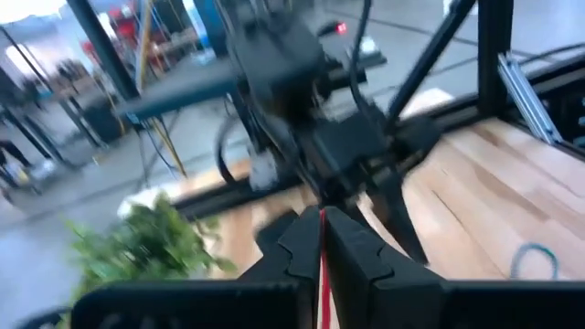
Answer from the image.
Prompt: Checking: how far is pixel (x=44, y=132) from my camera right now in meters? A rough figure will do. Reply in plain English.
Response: Its depth is about 3.3 m.

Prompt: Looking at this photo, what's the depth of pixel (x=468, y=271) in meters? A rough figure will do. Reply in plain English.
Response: About 0.3 m.

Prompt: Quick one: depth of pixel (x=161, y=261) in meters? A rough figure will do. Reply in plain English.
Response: It's about 0.3 m away.

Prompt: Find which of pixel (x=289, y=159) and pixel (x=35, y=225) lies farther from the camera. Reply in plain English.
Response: It's pixel (x=35, y=225).

